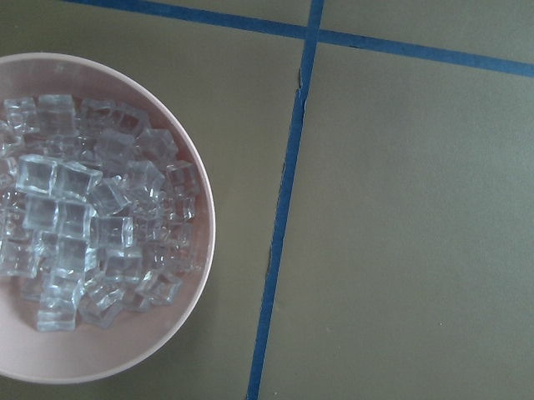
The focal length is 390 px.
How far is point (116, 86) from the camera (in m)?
0.24
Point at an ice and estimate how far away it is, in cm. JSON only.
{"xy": [56, 112], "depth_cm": 26.9}
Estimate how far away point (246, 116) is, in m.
0.32
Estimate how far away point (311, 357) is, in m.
0.34
